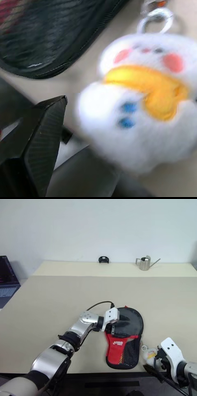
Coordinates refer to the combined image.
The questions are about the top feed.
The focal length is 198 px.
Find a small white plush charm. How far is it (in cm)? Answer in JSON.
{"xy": [146, 100], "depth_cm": 7.9}
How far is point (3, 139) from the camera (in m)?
0.07
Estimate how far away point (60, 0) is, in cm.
11.7
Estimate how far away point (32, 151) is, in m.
0.06
